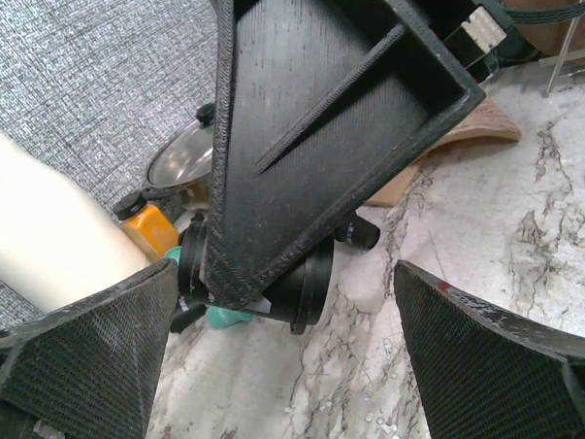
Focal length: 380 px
Measured from the camera, the point at x=382, y=45 is 3.4 inches away.
Measured from the camera, the point at x=129, y=53 is 24.6 inches away.
Measured from the camera, the point at x=1, y=29 is 19.2 inches away.
Measured from the camera, the point at x=69, y=10 is 21.6 inches away.
Measured from the camera, the point at x=529, y=256 is 11.8 inches away.
Measured from the camera, the point at x=569, y=185 is 13.1 inches away.
Seen from the camera, the point at x=287, y=121 lies at a depth of 3.8 inches.
Measured in 3D, the distance from the point at x=569, y=185 to the point at x=382, y=45 is 13.1 inches.
